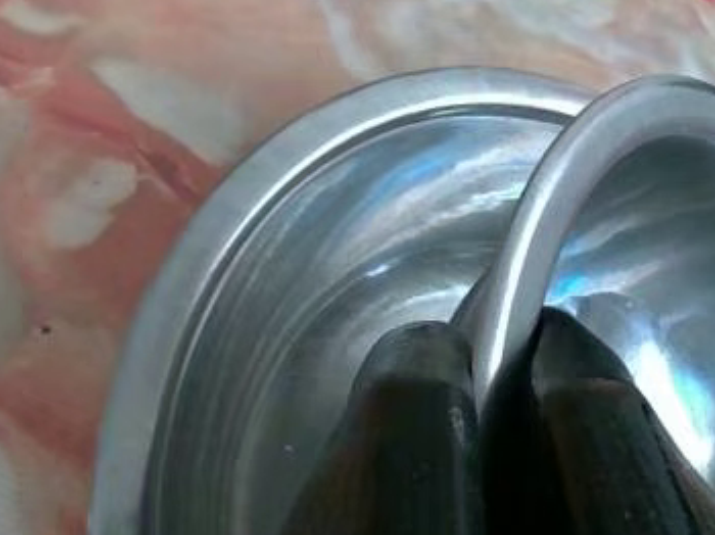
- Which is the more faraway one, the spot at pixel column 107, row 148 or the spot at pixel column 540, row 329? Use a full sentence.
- Between the spot at pixel column 107, row 148 and the spot at pixel column 540, row 329, the greater distance from the camera belongs to the spot at pixel column 107, row 148.
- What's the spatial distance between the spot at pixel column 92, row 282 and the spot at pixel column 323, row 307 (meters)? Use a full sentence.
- The vector from the spot at pixel column 92, row 282 to the spot at pixel column 323, row 307 has a length of 0.045 m.
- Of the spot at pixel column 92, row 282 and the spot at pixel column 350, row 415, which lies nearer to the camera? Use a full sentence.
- Looking at the spot at pixel column 92, row 282 and the spot at pixel column 350, row 415, the camera sits closer to the spot at pixel column 350, row 415.
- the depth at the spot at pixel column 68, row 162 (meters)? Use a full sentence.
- Relative to the camera, the spot at pixel column 68, row 162 sits at a depth of 0.164 m.
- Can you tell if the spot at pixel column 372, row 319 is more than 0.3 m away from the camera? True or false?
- false
